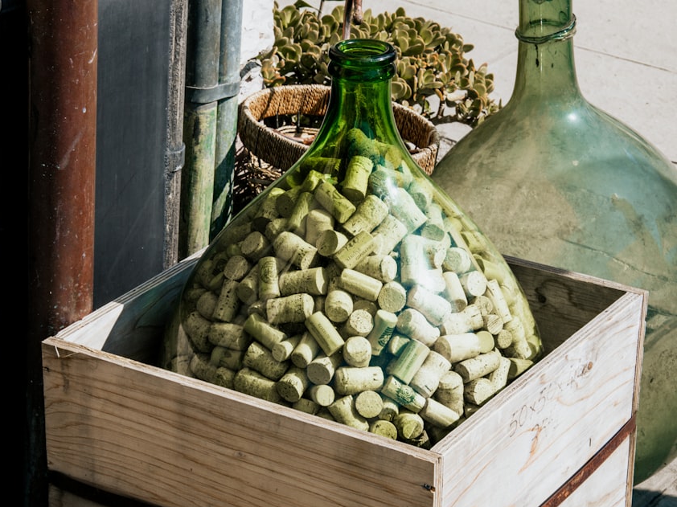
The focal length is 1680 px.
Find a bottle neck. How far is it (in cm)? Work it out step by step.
Location: (361, 91)
Opposite edges: (359, 128), (364, 40)
Size in pixels = √((364 − 359)² + (128 − 40)²) = 88 px
Actual size ≈ 8.1 cm
Distance from the camera = focal length × actual size ÷ size in pixels = 1680 × 8.1 ÷ 88 = 154.6 cm
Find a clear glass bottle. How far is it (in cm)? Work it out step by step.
Location: (356, 280)
Opposite edges: (330, 49), (404, 438)
Size in pixels = √((404 − 330)² + (438 − 49)²) = 396 px
Actual size ≈ 35.9 cm
Distance from the camera = focal length × actual size ÷ size in pixels = 1680 × 35.9 ÷ 396 = 152.3 cm
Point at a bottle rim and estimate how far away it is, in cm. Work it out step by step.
Location: (363, 52)
Opposite edges: (329, 51), (396, 54)
Size in pixels = √((396 − 329)² + (54 − 51)²) = 67 px
Actual size ≈ 6.1 cm
Distance from the camera = focal length × actual size ÷ size in pixels = 1680 × 6.1 ÷ 67 = 153.0 cm
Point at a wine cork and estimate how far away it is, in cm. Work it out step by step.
Location: (304, 282)
Opposite edges: (278, 284), (327, 280)
Size in pixels = √((327 − 278)² + (284 − 280)²) = 49 px
Actual size ≈ 4.4 cm
Distance from the camera = focal length × actual size ÷ size in pixels = 1680 × 4.4 ÷ 49 = 150.9 cm
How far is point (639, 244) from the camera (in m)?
1.97
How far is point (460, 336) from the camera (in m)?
1.51
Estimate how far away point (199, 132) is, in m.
2.29
